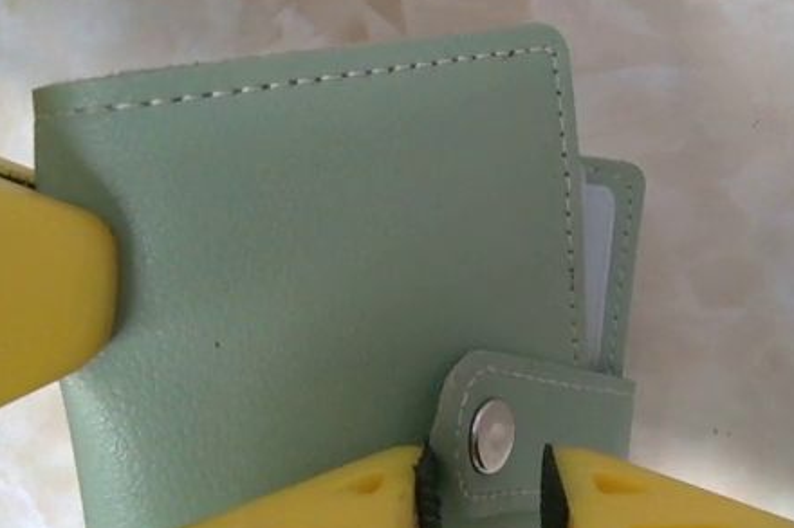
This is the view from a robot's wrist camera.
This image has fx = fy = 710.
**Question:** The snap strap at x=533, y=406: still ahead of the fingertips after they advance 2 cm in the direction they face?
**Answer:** nope

